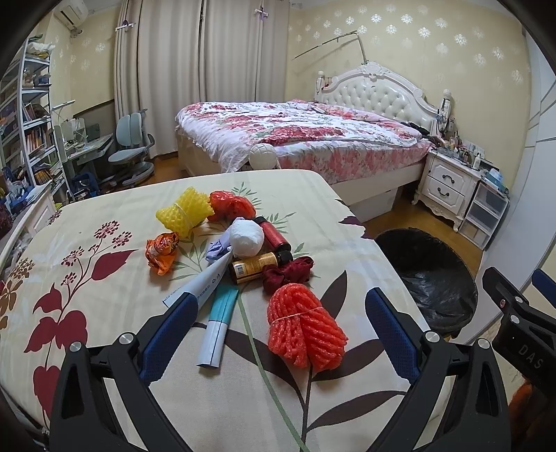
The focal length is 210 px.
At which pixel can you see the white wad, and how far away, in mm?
[246, 239], 226 mm

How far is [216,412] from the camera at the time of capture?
4.86 inches

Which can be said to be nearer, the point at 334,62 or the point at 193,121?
the point at 193,121

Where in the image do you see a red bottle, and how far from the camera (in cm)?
[276, 235], 27.1 cm

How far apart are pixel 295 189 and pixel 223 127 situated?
767 mm

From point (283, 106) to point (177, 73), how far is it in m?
1.517

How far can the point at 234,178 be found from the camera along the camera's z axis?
0.459 meters

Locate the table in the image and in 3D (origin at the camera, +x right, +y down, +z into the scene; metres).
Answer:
(104, 306), at (-0.215, 0.089, 0.184)

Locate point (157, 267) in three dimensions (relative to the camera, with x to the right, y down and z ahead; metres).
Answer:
(-0.146, 0.040, 0.224)

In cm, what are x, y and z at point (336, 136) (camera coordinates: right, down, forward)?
(27.5, -46.9, 92.9)

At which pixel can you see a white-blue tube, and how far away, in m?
[205, 281], 0.198 m

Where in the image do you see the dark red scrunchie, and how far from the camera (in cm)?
(286, 274), 22.8 cm

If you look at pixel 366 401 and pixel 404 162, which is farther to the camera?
pixel 404 162

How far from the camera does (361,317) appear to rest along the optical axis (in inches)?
8.14

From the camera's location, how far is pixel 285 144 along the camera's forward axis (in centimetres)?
77.4

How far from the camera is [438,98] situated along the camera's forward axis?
4.606ft

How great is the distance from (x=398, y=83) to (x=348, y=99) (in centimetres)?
76.1

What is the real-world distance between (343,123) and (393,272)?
1.283 metres

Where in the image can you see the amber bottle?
(257, 265)

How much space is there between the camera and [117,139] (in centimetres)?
182.0

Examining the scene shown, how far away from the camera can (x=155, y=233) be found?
0.300 meters

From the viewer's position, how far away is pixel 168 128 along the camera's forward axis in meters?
2.365

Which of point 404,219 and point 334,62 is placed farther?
point 334,62
